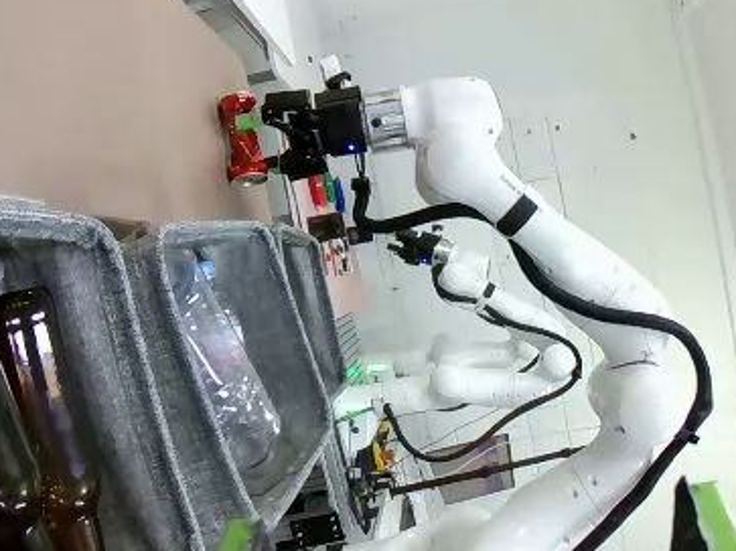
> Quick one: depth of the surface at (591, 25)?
3604 millimetres
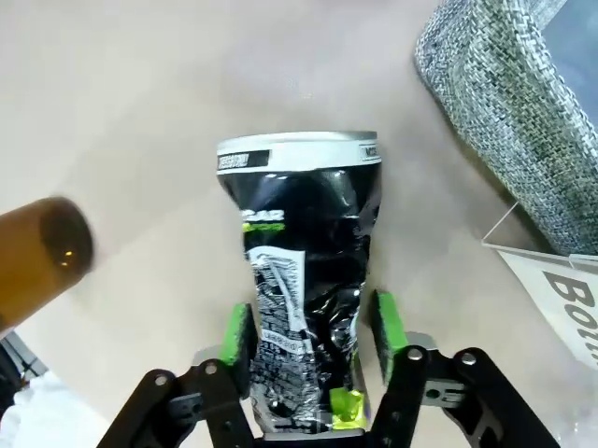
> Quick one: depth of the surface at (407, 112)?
128 millimetres
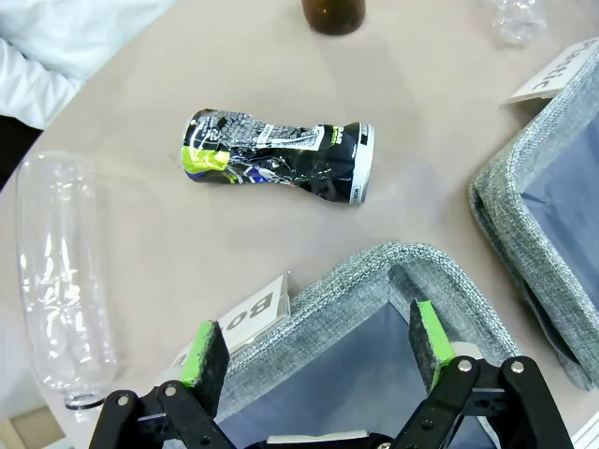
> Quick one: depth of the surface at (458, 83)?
243 millimetres
